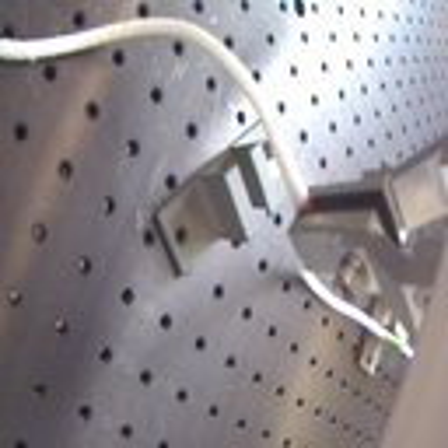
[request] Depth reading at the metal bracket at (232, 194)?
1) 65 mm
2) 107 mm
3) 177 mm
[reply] 3
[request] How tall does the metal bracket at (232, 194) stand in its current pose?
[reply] 28 mm
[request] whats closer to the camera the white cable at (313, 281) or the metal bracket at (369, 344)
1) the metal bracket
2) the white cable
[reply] 2
